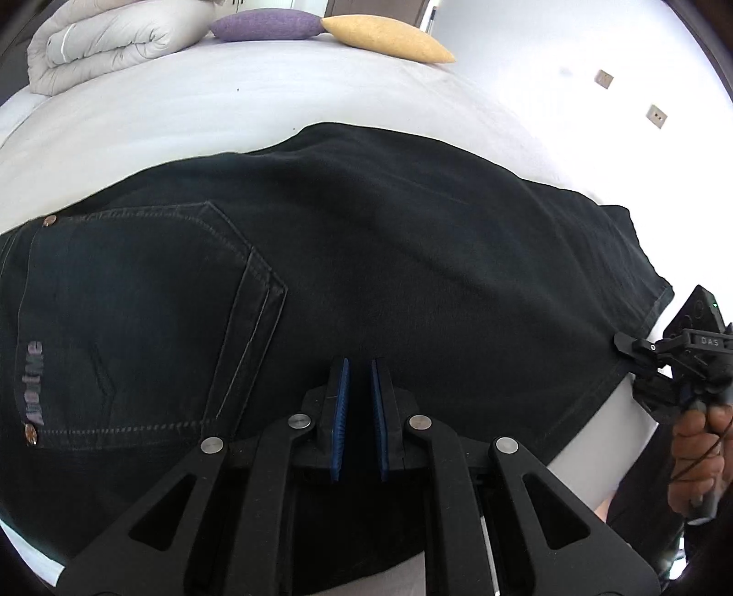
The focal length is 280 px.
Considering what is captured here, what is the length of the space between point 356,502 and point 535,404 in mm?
115

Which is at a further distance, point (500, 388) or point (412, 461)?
point (500, 388)

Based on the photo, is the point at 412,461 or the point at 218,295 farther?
the point at 218,295

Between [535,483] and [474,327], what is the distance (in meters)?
0.100

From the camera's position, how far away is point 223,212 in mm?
137

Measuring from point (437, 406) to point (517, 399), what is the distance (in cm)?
5.2

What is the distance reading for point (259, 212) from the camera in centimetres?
14.4

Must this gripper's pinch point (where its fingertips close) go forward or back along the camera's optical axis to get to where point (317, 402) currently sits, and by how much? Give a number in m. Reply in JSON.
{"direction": "back", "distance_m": 0.045}

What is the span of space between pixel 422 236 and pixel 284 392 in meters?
0.110

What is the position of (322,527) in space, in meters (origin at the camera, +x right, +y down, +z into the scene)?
(-0.017, 0.096, 0.089)

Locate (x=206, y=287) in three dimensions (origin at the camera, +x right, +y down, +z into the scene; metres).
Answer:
(-0.073, -0.005, 0.117)

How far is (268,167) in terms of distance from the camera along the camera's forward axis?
0.160 m

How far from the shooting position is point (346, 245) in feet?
0.479

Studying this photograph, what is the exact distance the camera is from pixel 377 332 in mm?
130

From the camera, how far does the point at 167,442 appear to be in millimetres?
87

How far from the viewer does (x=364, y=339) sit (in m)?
0.127

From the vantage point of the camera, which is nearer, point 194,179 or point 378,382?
point 378,382

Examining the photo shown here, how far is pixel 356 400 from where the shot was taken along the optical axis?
0.116 m

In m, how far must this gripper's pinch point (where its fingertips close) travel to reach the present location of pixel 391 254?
0.062

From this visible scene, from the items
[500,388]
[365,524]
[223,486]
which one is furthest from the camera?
[500,388]

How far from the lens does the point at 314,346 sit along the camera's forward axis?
12.1 centimetres

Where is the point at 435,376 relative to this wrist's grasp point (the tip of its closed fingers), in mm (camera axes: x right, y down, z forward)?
(35, 3, 0)

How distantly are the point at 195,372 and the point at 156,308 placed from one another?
0.120 feet

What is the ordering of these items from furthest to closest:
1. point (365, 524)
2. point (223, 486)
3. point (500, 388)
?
point (500, 388)
point (365, 524)
point (223, 486)

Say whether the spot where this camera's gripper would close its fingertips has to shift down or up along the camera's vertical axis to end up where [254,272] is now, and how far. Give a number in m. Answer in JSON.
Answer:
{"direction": "up", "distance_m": 0.047}

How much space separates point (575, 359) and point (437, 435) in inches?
6.05

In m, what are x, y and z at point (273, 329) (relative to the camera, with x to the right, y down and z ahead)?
(-0.040, 0.013, 0.119)
